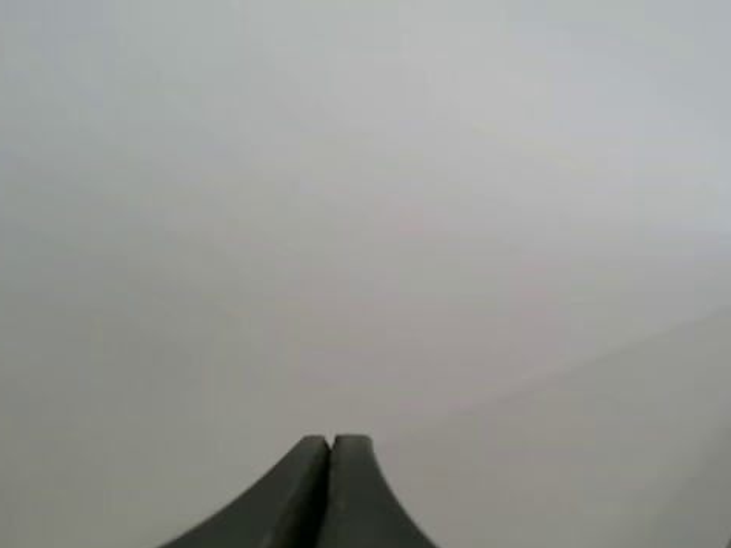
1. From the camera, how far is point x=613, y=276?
45.9 cm
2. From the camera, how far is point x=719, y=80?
43.7 cm
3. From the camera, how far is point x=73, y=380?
45.5 cm
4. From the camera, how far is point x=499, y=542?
49.4 cm
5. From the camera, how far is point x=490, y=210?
44.4 cm
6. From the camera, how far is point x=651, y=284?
46.1 cm
